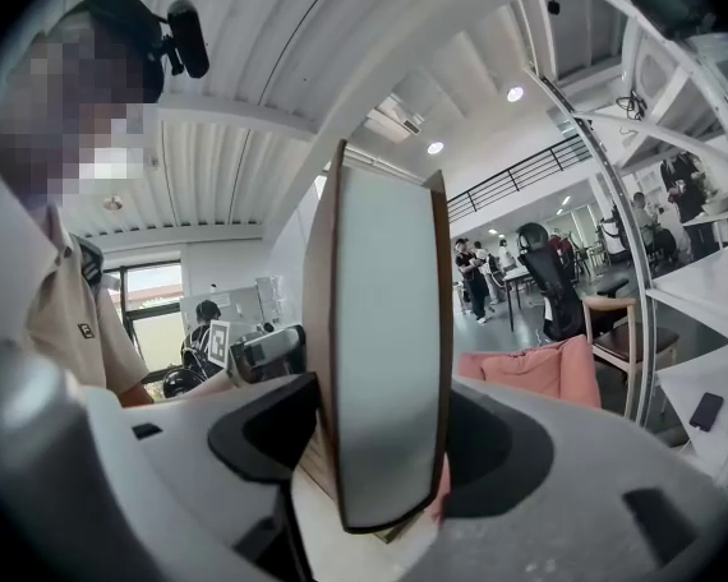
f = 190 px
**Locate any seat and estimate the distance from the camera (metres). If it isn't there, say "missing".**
column 539, row 370, 0.63 meters

